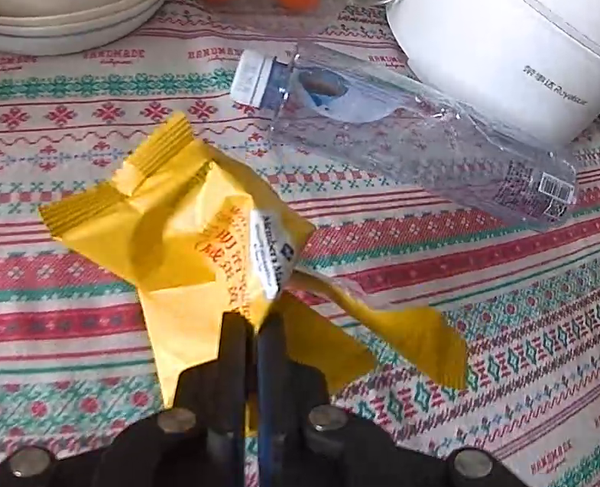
Input: From this vantage point, how far off is the spot at pixel (228,295)?
Output: roughly 5.0 in
Input: Tell which is farther away: the spot at pixel (298,28) or the spot at pixel (599,390).
Output: the spot at pixel (298,28)
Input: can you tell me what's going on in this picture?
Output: a black gripper is reaching over a patterned tablecloth to a crumpled yellow wrapper, with a clear plastic bottle and some white dishes behind it.
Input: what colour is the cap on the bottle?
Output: white
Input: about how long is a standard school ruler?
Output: about 30 cm
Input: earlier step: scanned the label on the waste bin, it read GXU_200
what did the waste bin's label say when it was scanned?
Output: the label on the waste bin read GXU_200.
Input: Is the yellow wrapper at (192,232) farther from the camera than the spot at pixel (294,446)? Return a boolean.
Output: true
Input: whats closer to the camera the spot at pixel (97,369) or the spot at pixel (303,178)
Output: the spot at pixel (97,369)
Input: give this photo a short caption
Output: gripper at a crumpled yellow wrapper
